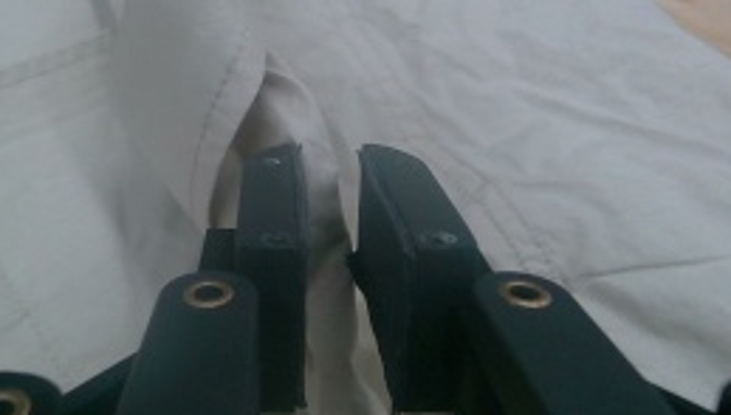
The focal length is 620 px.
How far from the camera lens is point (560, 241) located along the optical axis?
16.4cm

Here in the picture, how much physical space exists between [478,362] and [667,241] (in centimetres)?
12.1

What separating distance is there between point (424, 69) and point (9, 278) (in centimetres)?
12.2

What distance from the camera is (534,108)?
0.618 feet

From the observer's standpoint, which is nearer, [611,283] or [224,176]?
[224,176]

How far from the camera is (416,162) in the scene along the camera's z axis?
9.7 centimetres

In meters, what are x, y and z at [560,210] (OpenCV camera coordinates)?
(0.051, 0.000, 0.172)

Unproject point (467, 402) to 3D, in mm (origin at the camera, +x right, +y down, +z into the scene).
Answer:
(11, 22, 75)

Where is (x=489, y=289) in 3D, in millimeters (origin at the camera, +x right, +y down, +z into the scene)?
(14, 9, 74)

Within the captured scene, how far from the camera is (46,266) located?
0.125 metres

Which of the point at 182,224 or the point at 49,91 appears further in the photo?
the point at 49,91

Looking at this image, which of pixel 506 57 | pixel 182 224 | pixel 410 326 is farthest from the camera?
pixel 506 57

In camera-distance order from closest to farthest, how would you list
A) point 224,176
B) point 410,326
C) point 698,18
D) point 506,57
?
point 410,326, point 224,176, point 506,57, point 698,18

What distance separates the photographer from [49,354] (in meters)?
0.109

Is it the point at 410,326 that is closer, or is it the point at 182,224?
the point at 410,326

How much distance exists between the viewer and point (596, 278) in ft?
0.518

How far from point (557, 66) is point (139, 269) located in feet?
0.462

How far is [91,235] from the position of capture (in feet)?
0.435

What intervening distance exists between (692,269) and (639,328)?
0.105 feet

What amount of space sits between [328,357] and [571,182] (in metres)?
0.109

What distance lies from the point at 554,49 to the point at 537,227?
0.221 feet

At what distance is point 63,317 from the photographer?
0.116 meters

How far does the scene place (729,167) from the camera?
194 millimetres
